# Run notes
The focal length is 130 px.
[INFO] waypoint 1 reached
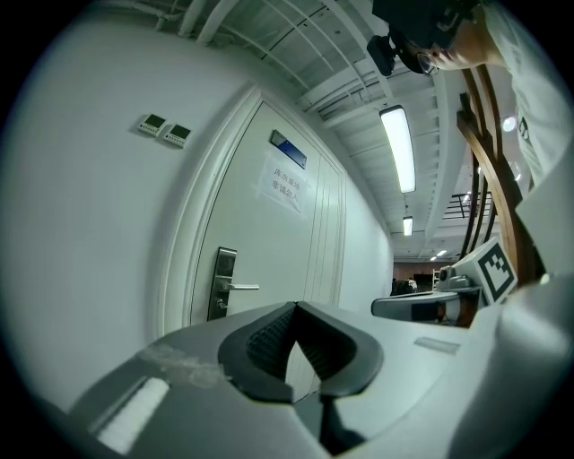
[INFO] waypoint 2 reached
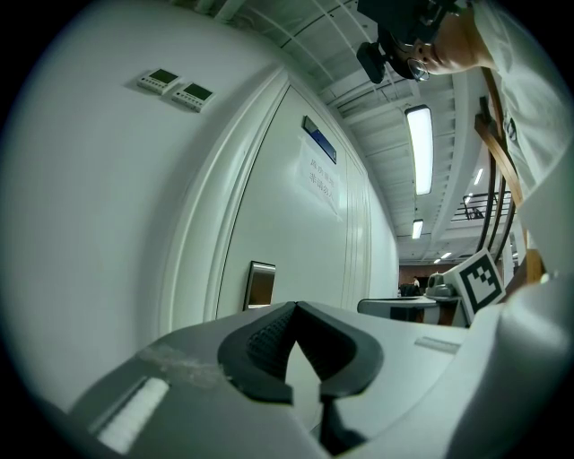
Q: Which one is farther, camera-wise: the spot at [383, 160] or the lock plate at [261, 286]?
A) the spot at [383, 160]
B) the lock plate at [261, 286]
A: A) the spot at [383, 160]
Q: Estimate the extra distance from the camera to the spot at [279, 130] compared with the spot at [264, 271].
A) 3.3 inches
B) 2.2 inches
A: A) 3.3 inches
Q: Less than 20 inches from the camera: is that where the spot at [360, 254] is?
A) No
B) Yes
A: A) No
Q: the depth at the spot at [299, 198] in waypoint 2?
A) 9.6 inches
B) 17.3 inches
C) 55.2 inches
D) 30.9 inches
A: B) 17.3 inches
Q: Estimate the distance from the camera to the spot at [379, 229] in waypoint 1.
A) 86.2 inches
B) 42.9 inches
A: A) 86.2 inches
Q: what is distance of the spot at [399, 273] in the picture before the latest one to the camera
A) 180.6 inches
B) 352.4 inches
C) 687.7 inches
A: A) 180.6 inches
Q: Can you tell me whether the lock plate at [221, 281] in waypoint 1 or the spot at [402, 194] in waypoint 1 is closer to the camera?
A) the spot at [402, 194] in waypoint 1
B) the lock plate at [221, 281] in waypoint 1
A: B) the lock plate at [221, 281] in waypoint 1
